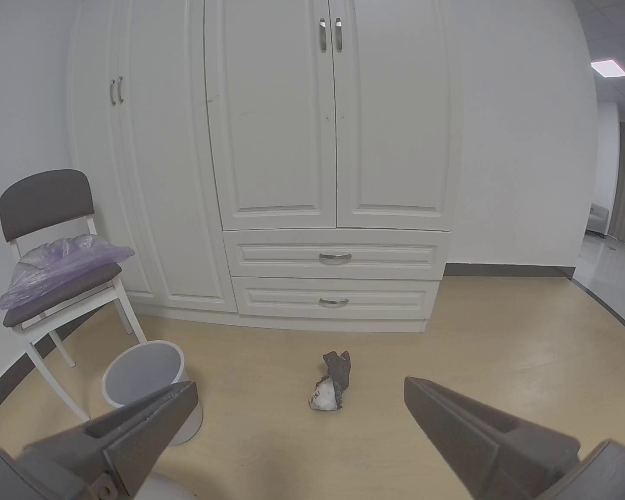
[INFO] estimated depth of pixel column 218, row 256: 31.5 in
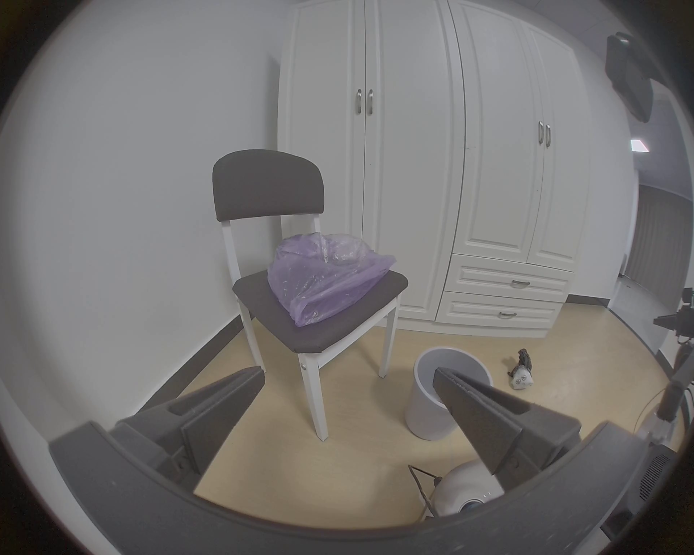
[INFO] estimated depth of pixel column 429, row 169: 25.2 in
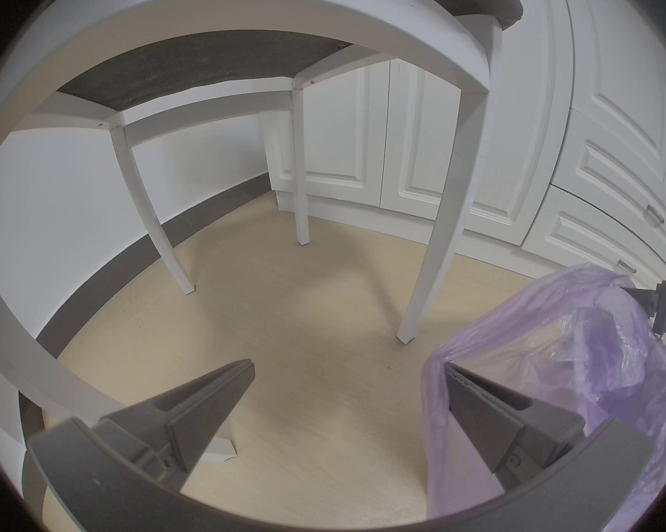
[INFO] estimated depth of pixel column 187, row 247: 22.3 in
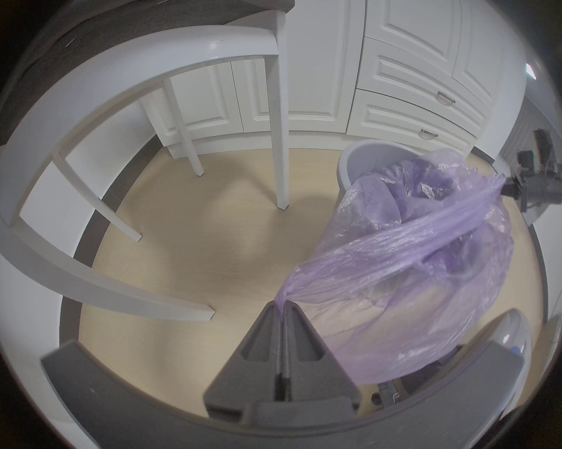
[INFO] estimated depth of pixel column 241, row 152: 23.9 in
